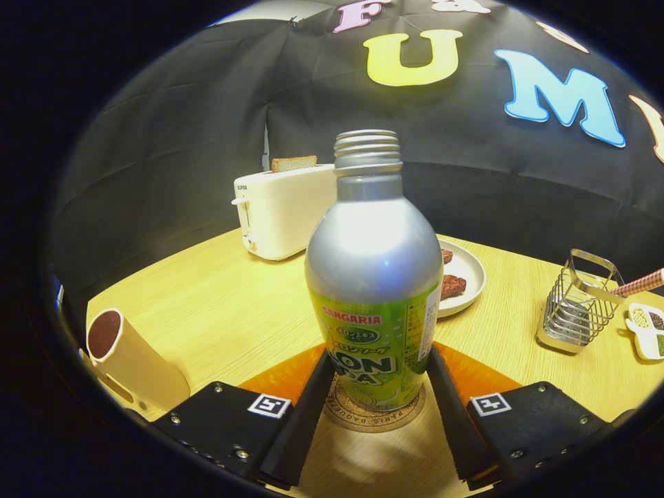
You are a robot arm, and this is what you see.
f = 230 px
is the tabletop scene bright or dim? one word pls bright
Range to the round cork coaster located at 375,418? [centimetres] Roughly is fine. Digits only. 12
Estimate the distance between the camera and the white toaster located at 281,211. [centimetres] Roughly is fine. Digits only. 39
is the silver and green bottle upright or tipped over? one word upright
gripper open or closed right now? partly open, around the bottle
